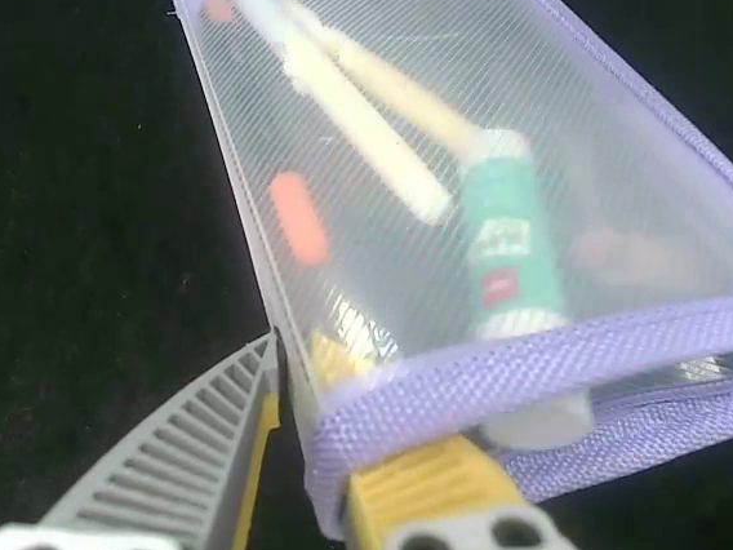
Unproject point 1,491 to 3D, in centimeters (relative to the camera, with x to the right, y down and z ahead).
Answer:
(-14.9, 8.8, 23.9)

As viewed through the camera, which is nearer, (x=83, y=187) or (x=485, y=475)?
(x=485, y=475)

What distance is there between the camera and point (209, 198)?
9.18 inches

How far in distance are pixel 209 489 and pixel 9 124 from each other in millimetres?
197

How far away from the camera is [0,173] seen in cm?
21.8

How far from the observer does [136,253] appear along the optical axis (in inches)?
9.13

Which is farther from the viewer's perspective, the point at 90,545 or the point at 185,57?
the point at 185,57

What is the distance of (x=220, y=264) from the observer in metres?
0.239

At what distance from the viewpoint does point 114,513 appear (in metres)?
0.071

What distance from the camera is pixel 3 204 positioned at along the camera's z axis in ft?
0.722

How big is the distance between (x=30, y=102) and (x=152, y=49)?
4.9cm

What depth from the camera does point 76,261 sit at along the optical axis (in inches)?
9.00

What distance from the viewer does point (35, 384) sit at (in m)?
0.234

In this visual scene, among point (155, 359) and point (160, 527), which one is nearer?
point (160, 527)

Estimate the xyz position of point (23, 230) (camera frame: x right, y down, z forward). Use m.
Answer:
(-0.132, -0.017, 0.223)

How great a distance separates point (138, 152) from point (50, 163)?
0.032 meters

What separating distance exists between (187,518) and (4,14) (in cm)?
21.9

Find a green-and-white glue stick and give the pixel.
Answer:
(506, 249)

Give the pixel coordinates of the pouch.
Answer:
(622,177)
